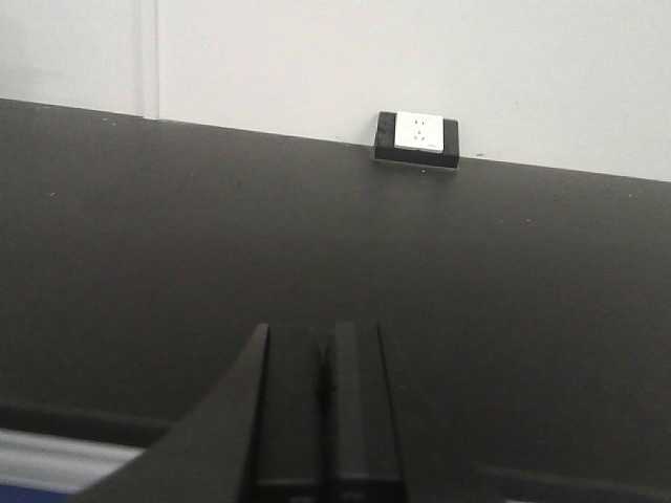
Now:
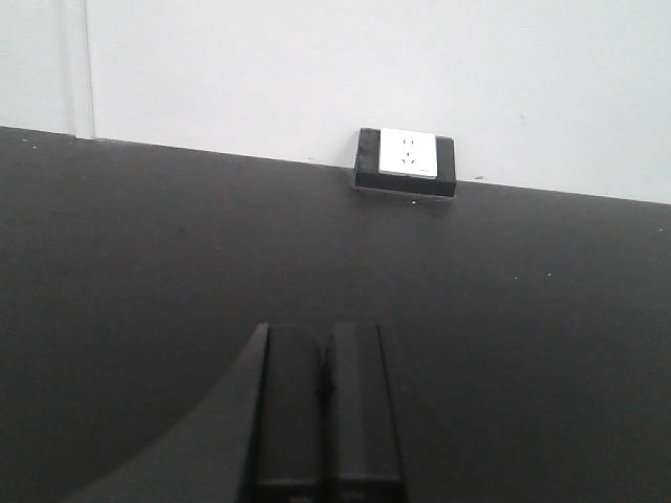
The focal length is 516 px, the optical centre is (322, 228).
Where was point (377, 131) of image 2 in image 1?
[394, 114]
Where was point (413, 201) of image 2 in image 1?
[423, 170]
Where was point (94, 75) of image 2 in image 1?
[161, 66]
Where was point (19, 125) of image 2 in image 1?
[97, 107]
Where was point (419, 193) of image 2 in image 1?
[428, 164]
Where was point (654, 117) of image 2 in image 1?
[630, 103]
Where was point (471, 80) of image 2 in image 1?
[473, 71]
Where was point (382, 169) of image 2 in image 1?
[397, 144]
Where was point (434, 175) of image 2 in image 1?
[441, 149]
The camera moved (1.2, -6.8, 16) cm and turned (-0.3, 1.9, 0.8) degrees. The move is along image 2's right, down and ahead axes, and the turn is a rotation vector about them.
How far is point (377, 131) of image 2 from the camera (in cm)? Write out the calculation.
In image 1: (394, 114)
Lens distortion: small
Corrected for the turn = (394, 114) rotated by (0.3, -1.9, -0.8) degrees = (375, 111)
Shift in y = 111 - 131 = -20 px
Pixels from centre = 111 - 228 = -117 px
Depth = (focal length · move down - pixels from centre · move ahead) / shift = (516 · (-6.8) - (-117) · 16) / (-20) = (-3508.8 - (-1872)) / (-20) = -1636.8 / (-20) = 81.8 cm
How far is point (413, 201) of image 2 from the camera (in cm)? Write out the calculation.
In image 1: (423, 170)
Lens distortion: small
Corrected for the turn = (423, 170) rotated by (0.3, -1.9, -0.8) degrees = (405, 166)
Shift in y = 166 - 201 = -35 px
Pixels from centre = 166 - 228 = -62 px
Depth = (focal length · move down - pixels from centre · move ahead) / shift = (516 · (-6.8) - (-62) · 16) / (-35) = (-3508.8 - (-992)) / (-35) = -2516.8 / (-35) = 71.9 cm
